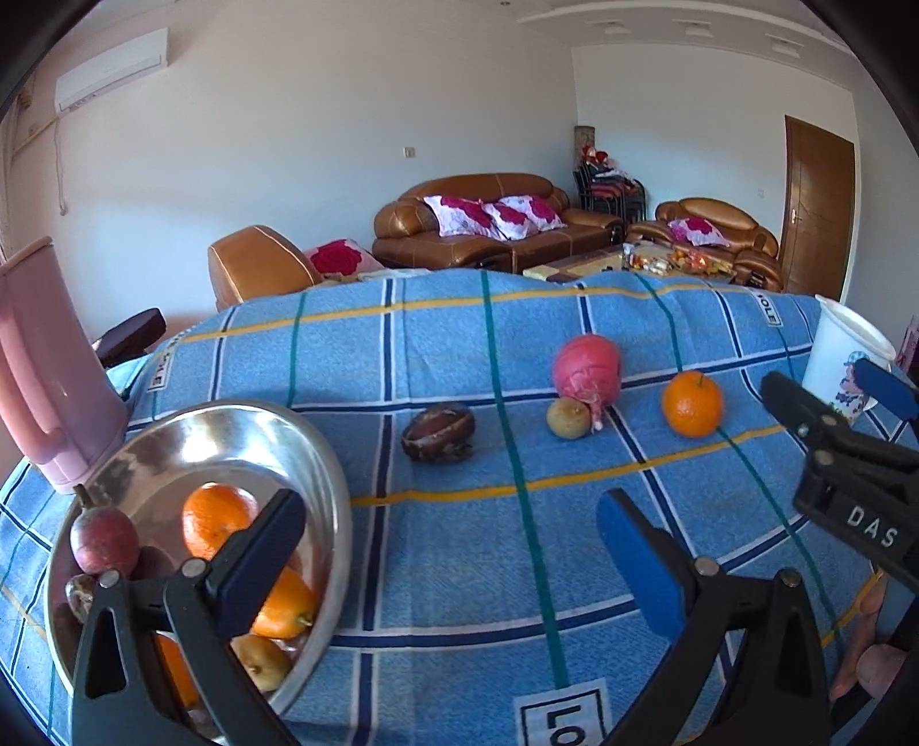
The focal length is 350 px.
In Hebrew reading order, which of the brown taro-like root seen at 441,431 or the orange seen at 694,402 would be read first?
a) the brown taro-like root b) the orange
b
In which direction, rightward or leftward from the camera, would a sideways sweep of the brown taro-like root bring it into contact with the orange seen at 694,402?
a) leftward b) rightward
b
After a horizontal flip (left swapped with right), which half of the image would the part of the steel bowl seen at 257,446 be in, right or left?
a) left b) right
b
